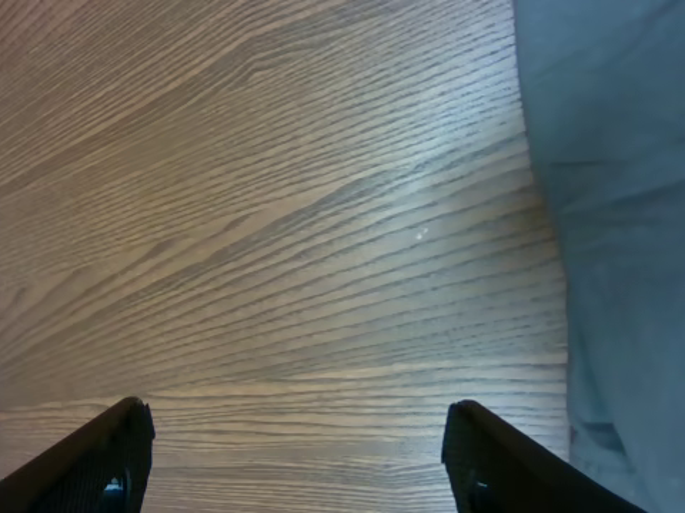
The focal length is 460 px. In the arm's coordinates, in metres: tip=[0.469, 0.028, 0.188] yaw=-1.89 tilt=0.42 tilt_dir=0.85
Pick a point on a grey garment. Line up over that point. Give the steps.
Grey garment: at (658, 214)
Where the gripper would land: (428, 233)
Gap right in the image ≈ 0.102 m
Gap up in the image ≈ 0.022 m
Image right, in the arm's axes = (cos(yaw), sin(yaw)) = (cos(-1.89), sin(-1.89)) = (-0.314, -0.949)
Image up, in the arm's axes = (-sin(yaw), cos(yaw)) = (0.949, -0.314)
Move = gap right × image right + gap up × image up = 0.102 × (-0.314, -0.949) + 0.022 × (0.949, -0.314) = (-0.011, -0.104) m
Goal = tip + move = (0.469, 0.028) + (-0.011, -0.104) = (0.458, -0.076) m
Length of the move = √((-0.011)² + (-0.104)²) = 0.105 m
Lined up already (within 0.02 m)? 0.105 ≥ 0.02, so no
